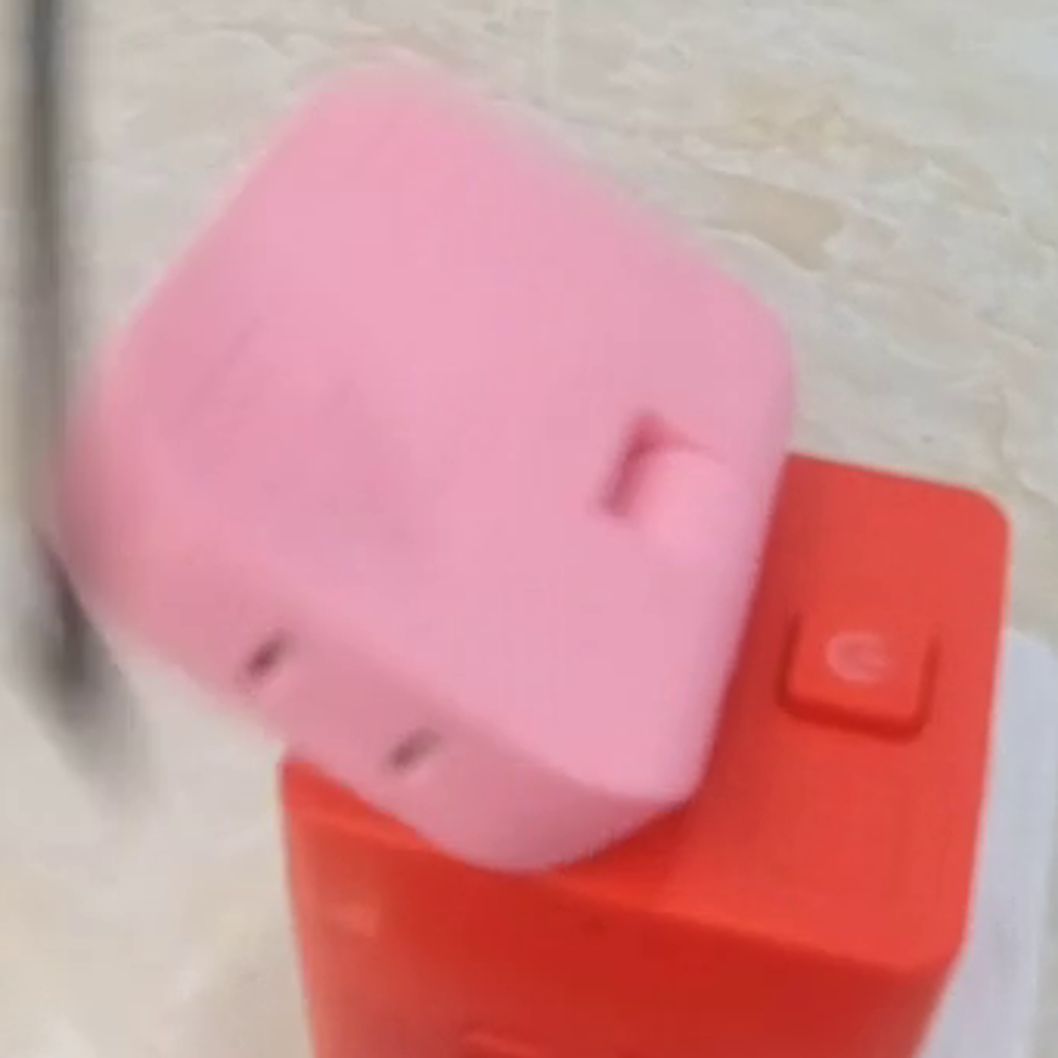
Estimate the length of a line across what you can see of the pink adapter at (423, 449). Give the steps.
Real size ≈ 5.5 cm
Endpoints: (175, 270), (729, 669)
Size in pixels = √((729 - 175)² + (669 - 270)²) = 683 px
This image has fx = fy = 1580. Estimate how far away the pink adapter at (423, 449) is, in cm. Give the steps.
Distance from the camera = focal length · real size / size in pixels = 1580 · 5.5 / 683 = 12.7 cm
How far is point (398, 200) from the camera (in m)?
0.133
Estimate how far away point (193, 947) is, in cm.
22.2
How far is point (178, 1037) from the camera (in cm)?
21.2
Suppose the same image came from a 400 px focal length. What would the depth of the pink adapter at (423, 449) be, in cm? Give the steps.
Distance from the camera = focal length · real size / size in pixels = 400 · 5.5 / 683 = 3.2 cm
